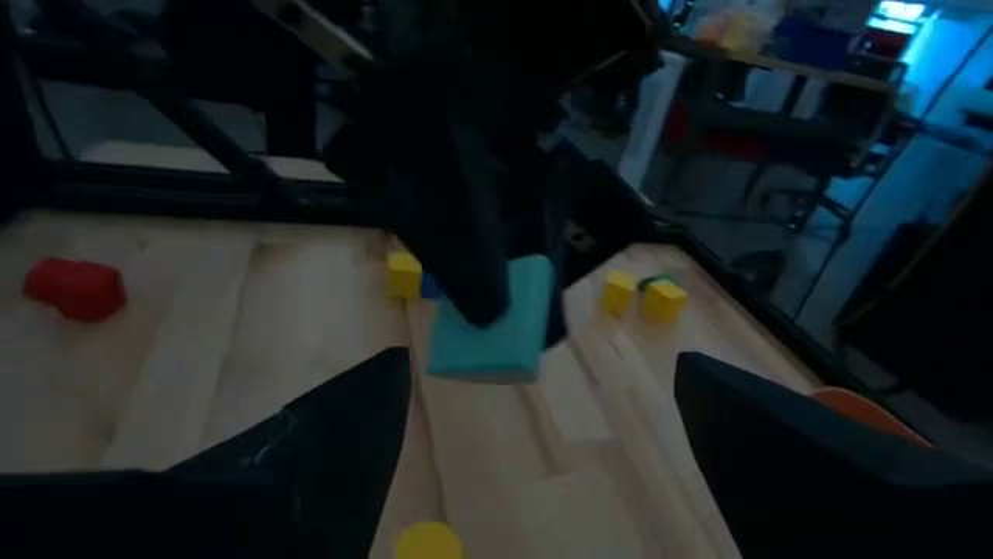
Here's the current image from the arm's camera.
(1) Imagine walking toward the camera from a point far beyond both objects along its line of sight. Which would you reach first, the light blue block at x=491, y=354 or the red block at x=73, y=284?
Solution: the red block
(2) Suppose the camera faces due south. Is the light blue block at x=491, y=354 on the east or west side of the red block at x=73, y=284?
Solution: west
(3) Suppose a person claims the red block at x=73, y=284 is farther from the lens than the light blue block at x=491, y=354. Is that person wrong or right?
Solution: right
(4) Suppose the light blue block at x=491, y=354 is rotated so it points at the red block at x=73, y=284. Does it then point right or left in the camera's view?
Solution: left
